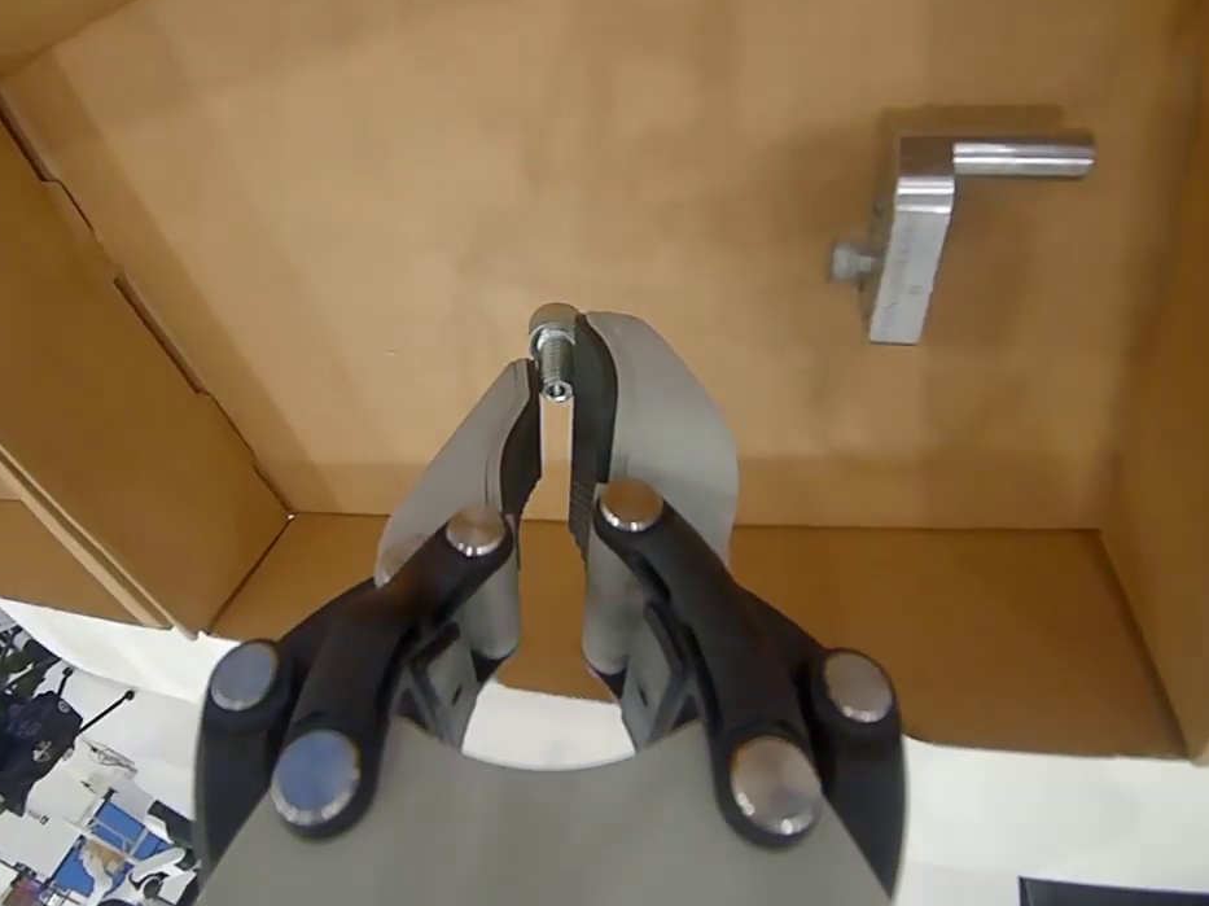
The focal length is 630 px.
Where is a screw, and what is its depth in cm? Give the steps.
Location: (555, 323)
Edge pixels: (549, 399), (554, 303)
Apparent size = √((554 - 549)² + (399 - 303)²) = 96 px
Real size ≈ 1.9 cm
Distance from the camera = focal length × real size / apparent size = 630 × 1.9 / 96 = 12.5 cm
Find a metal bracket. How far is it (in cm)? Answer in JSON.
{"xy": [896, 266], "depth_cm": 12.3}
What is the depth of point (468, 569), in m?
0.084
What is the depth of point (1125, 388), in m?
0.145
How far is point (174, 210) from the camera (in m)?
0.196
